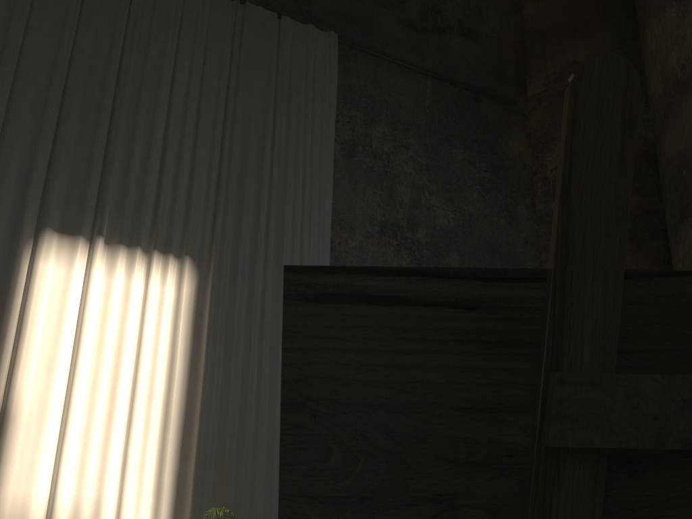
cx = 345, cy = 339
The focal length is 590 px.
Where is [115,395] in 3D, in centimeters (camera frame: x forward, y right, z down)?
(664, -257, 62)

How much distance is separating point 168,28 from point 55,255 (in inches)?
144

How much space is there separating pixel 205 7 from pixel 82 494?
6.77 metres

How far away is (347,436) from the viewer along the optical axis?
0.40 metres

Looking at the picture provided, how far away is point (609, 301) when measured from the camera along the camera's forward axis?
0.39 metres

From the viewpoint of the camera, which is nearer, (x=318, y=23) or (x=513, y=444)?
(x=513, y=444)

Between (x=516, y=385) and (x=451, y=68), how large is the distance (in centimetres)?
1132

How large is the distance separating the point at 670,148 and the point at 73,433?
8569 mm

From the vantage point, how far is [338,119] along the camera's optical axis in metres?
9.17

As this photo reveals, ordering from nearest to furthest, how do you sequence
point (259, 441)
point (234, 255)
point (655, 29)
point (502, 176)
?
point (259, 441)
point (234, 255)
point (655, 29)
point (502, 176)

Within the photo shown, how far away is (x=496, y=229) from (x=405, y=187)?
1.78 metres

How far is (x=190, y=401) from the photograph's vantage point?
700 centimetres

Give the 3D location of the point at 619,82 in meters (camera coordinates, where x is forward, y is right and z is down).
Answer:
(0.39, 0.18, -0.17)

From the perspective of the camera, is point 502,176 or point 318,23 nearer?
point 318,23

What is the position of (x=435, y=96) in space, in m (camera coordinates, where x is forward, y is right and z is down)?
(10.17, 1.53, -4.17)

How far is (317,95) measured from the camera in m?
8.91

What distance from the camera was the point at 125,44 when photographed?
7.77 meters

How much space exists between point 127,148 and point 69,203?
1.08 meters

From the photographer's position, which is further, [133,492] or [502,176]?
[502,176]

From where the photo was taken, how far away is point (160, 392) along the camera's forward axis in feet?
22.6

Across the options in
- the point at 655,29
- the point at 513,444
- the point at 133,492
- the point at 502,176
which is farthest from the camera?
the point at 502,176

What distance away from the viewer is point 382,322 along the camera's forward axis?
1.33 feet

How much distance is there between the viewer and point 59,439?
6.34 meters
